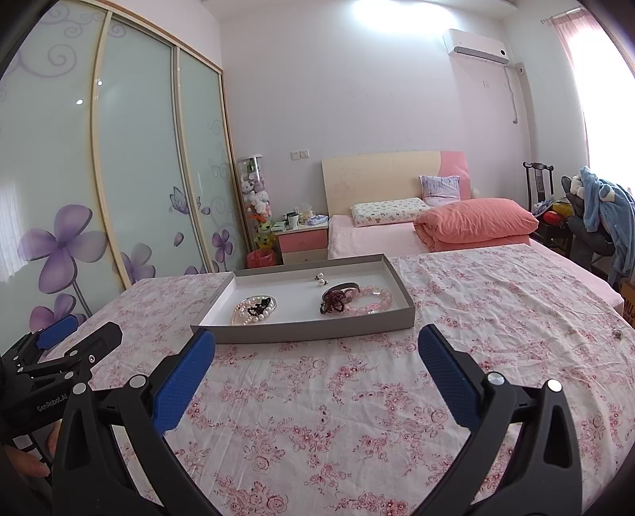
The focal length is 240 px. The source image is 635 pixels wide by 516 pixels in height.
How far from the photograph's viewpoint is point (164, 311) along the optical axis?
1.442ft

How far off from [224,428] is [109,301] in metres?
0.99

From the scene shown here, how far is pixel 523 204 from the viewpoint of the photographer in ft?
6.98

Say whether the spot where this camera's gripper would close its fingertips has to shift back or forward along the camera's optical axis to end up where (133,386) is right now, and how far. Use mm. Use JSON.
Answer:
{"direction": "back", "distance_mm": 74}

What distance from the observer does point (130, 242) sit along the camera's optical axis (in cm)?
97.9

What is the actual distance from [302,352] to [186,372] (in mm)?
238

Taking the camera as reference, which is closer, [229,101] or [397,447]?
[397,447]

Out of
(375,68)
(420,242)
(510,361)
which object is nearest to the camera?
(510,361)

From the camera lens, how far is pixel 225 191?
209.3 centimetres

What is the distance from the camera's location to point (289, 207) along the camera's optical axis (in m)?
2.39

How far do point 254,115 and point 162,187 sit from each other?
1.32m

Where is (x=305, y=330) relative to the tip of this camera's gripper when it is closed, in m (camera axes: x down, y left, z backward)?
(0.058, 0.016, -0.180)

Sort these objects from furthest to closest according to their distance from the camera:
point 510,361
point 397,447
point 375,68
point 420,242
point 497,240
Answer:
point 375,68, point 420,242, point 497,240, point 510,361, point 397,447

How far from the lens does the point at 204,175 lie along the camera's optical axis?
1.73m

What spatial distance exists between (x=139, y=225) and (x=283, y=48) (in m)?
2.17

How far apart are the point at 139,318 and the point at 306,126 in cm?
219.0

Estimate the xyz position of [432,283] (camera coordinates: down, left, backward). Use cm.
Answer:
(4.6, -20.5, -40.1)

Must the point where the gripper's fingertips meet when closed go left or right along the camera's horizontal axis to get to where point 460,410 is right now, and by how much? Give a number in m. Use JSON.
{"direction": "right", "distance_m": 0.048}

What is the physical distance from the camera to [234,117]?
2.09m

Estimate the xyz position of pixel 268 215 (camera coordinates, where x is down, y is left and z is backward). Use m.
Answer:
(-0.399, 0.463, -2.279)

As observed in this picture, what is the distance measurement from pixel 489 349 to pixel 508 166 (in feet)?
9.45

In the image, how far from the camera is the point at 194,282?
22.55 inches

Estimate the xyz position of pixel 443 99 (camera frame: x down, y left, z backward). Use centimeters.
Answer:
(-160.3, -128.3, -185.4)

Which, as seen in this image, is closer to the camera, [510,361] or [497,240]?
[510,361]

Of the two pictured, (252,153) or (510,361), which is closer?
(510,361)

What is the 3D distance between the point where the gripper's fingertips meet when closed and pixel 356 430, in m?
0.14

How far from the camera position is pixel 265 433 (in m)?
0.19
